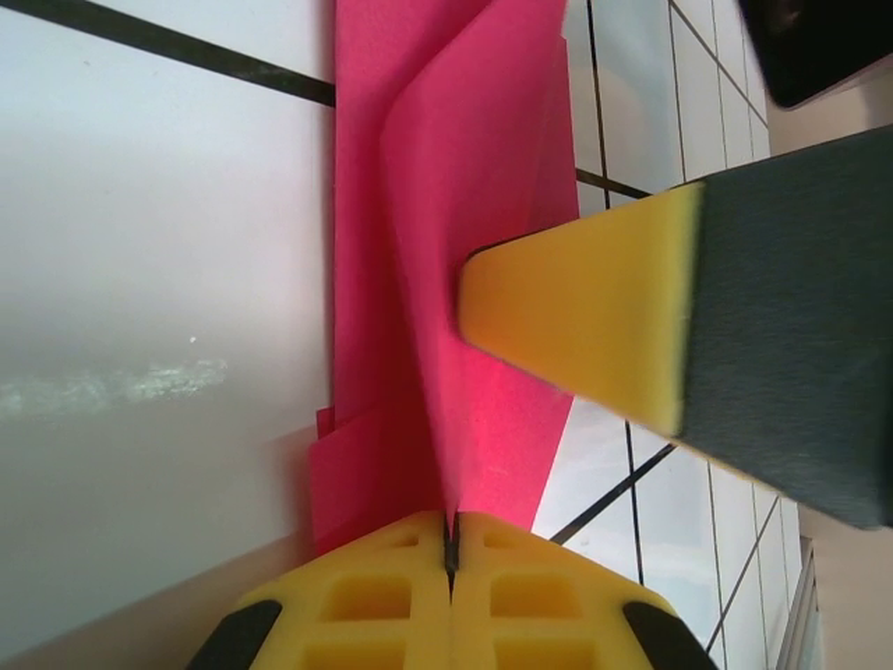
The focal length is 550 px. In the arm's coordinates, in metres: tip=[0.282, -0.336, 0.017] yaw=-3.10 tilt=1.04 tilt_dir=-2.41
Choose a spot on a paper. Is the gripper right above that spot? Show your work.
Paper: pixel (454, 147)
Where the gripper would land: (403, 530)
Error right in the picture ≈ 0.001 m
Error up in the picture ≈ 0.070 m
Picture right, in the arm's axes = (cos(yaw), sin(yaw)) = (cos(-3.10), sin(-3.10)) = (-0.999, -0.042)
Picture up, in the arm's axes = (-sin(yaw), cos(yaw)) = (0.042, -0.999)
Move = error right × picture right + error up × picture up = 0.001 × (-0.999, -0.042) + 0.070 × (0.042, -0.999) = (0.002, -0.070) m
Target = tip + move = (0.282, -0.336) + (0.002, -0.070) = (0.284, -0.406) m
Length of the move = √(0.002² + (-0.070)²) = 0.070 m
Lined up (within 0.02 m)? 0.070 ≥ 0.02, so no
